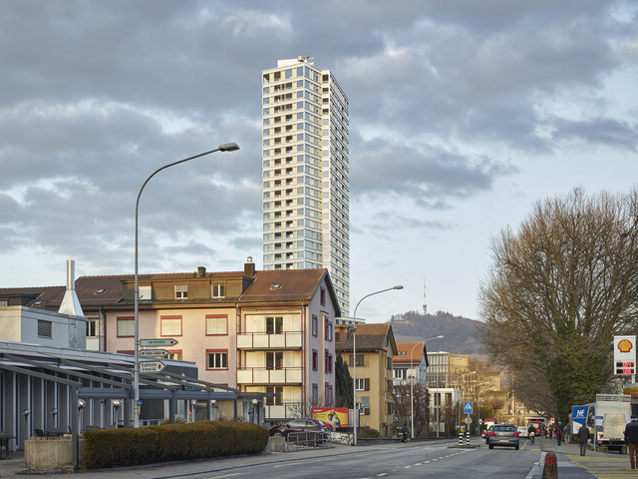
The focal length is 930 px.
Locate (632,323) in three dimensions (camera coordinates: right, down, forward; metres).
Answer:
(17.73, 4.77, 52.53)

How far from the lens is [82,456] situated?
1002 inches

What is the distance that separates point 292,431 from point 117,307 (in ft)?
79.0

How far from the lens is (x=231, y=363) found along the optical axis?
2708 inches

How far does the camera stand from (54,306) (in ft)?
229

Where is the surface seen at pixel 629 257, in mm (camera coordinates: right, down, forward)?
(17442, 1039, 52212)

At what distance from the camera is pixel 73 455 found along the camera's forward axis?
25208 millimetres

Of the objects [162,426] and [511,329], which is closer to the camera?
[162,426]

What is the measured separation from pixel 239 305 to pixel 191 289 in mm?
4183

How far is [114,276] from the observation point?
2960 inches

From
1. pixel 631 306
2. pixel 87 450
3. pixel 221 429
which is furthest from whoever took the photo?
pixel 631 306

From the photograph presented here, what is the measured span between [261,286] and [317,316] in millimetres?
4945

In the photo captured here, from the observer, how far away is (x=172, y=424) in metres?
30.6

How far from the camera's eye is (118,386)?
35914 mm

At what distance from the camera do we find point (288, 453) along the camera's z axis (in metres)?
39.3

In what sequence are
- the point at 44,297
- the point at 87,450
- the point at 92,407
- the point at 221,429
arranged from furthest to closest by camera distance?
1. the point at 44,297
2. the point at 92,407
3. the point at 221,429
4. the point at 87,450

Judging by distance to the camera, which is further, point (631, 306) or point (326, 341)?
point (326, 341)

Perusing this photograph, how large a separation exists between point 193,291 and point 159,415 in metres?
25.9

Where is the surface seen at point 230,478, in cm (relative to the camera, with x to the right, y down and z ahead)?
(-224, 606, 2339)

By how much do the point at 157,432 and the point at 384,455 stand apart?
13.5 m

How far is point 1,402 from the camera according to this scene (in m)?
32.3

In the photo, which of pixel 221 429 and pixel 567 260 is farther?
pixel 567 260

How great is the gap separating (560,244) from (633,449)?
90.7 ft
